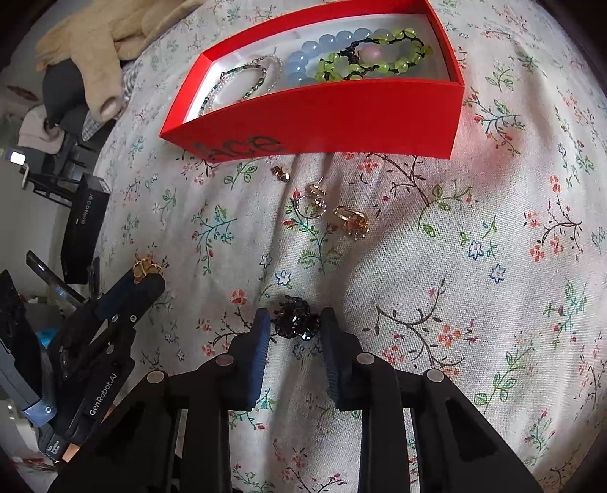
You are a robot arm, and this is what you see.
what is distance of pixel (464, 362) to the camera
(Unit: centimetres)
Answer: 8.1 centimetres
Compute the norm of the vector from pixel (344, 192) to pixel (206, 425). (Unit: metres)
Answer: 0.122 metres
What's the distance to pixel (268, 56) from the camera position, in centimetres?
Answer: 12.1 centimetres
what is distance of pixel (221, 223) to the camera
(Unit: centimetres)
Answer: 16.0 centimetres
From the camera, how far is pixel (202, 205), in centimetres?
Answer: 17.1 centimetres
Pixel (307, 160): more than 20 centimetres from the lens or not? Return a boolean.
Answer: False
